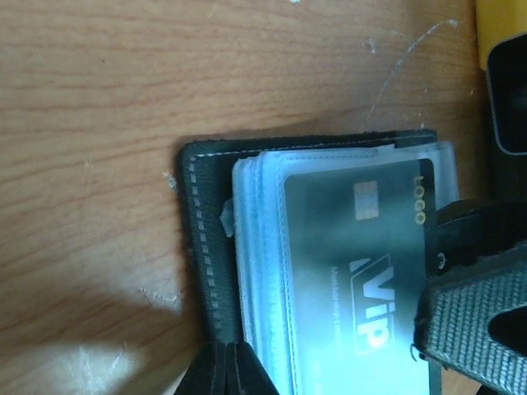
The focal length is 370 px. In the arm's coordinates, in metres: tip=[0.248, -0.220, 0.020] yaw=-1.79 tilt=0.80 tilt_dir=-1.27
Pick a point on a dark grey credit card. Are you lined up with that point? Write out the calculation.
Dark grey credit card: pixel (362, 223)
Going straight down, the gripper lands at: (201, 354)
Error right in the picture ≈ 0.045 m
Error up in the picture ≈ 0.036 m
Picture right, in the arm's axes = (cos(yaw), sin(yaw)) = (cos(-1.79), sin(-1.79)) = (-0.217, -0.976)
Picture up, in the arm's axes = (-sin(yaw), cos(yaw)) = (0.976, -0.217)
Move = error right * picture right + error up * picture up = 0.045 * (-0.217, -0.976) + 0.036 * (0.976, -0.217) = (0.025, -0.052) m
New position = tip + move = (0.248, -0.220) + (0.025, -0.052) = (0.273, -0.272) m
Distance to move = sqrt(0.025^2 + (-0.052)^2) = 0.058 m
Lined up (within 0.02 m)? 0.058 >= 0.02, so no
